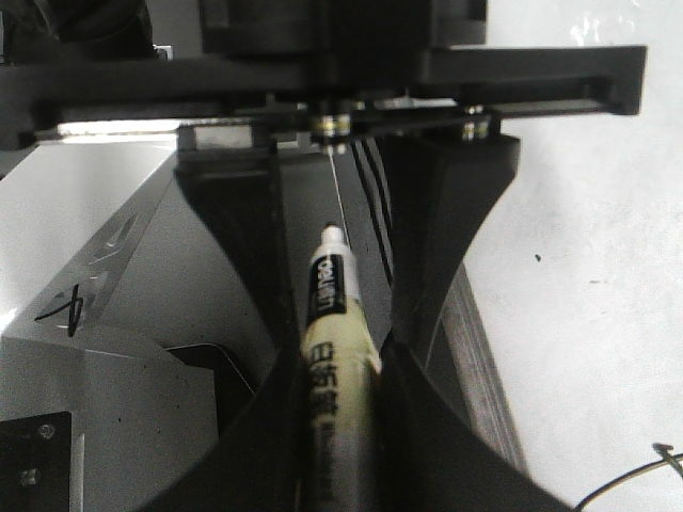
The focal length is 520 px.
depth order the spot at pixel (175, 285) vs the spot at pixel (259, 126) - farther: the spot at pixel (175, 285)
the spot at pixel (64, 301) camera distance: 461 mm
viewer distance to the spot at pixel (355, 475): 88 mm
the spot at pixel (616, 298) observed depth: 232 mm
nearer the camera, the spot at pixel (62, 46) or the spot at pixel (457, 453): the spot at pixel (457, 453)
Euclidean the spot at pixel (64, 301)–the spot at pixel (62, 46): 218 mm
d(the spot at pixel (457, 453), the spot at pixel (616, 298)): 190 mm
